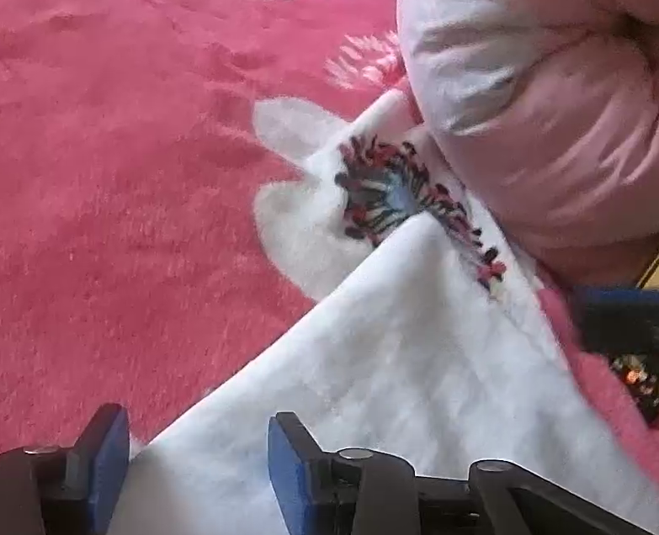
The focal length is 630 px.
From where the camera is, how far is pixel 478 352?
20.7 centimetres

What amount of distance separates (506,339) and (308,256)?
0.282ft

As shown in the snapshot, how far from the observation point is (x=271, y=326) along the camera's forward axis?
21.6cm

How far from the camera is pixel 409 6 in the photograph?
32.0cm

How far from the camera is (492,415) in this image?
19.2cm

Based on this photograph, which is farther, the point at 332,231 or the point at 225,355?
the point at 332,231

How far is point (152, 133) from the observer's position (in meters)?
0.260

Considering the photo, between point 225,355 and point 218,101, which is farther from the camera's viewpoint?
point 218,101

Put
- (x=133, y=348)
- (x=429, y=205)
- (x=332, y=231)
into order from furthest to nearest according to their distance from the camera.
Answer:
(x=429, y=205), (x=332, y=231), (x=133, y=348)

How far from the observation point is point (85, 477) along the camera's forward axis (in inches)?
3.63

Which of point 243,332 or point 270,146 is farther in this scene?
point 270,146

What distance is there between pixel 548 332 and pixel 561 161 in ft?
0.285

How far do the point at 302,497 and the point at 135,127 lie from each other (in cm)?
20.0

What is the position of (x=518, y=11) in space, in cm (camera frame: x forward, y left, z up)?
(28.5, -9.8, 12.4)

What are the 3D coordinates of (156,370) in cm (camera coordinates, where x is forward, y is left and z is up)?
(17.8, 5.0, -3.0)

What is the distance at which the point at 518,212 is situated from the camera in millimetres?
340

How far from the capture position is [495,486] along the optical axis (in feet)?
0.305

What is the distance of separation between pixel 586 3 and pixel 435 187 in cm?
13.2

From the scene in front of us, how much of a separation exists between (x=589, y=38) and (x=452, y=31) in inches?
3.06

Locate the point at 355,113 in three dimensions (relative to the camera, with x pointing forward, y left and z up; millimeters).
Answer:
(378, -18, 93)

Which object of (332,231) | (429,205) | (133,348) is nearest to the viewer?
(133,348)

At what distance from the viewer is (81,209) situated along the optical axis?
20.7cm

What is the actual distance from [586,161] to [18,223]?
0.869 ft
